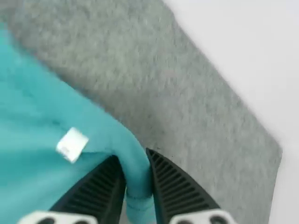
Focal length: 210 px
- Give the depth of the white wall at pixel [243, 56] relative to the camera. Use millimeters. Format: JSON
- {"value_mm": 347}
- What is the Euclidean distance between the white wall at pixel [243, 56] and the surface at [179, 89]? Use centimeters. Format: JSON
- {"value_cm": 13.0}
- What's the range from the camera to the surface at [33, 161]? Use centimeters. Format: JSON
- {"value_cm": 13.4}
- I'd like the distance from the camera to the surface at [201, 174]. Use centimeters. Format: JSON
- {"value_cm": 32.4}
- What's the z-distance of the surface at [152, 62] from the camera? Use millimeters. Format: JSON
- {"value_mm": 280}
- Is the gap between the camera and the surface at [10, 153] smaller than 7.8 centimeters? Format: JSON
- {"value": false}
